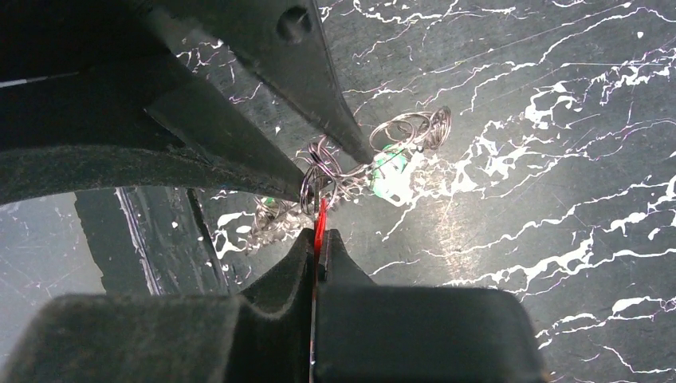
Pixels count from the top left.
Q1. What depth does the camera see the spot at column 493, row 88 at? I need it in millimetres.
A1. Approximately 297 millimetres.

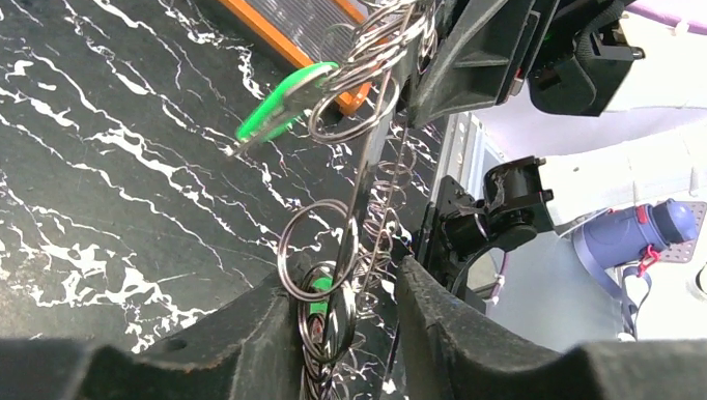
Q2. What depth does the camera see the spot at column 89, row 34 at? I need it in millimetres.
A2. Approximately 378 millimetres.

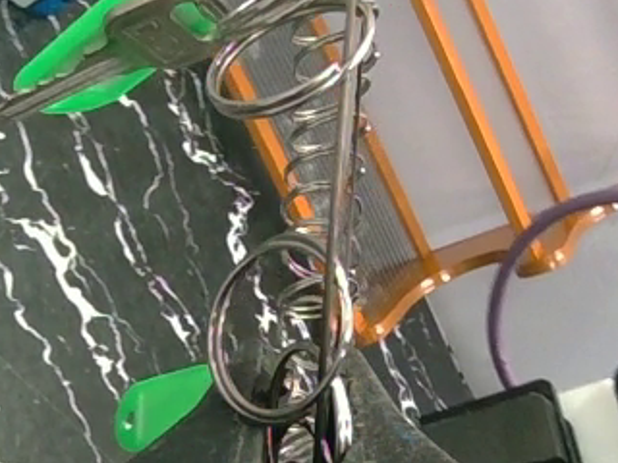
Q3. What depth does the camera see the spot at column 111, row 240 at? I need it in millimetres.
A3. Approximately 473 millimetres.

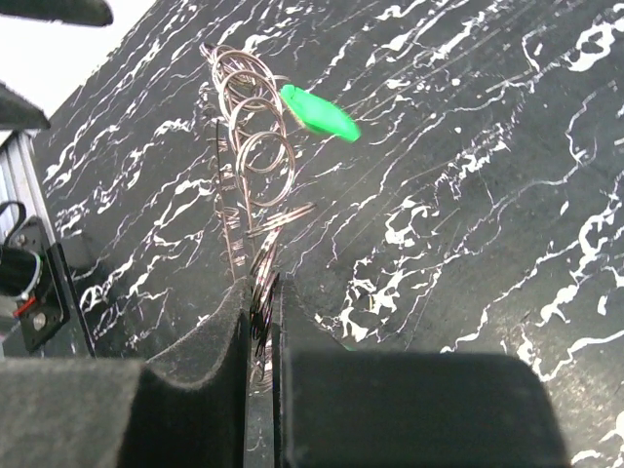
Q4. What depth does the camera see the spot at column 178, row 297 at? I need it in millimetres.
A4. Approximately 417 millimetres.

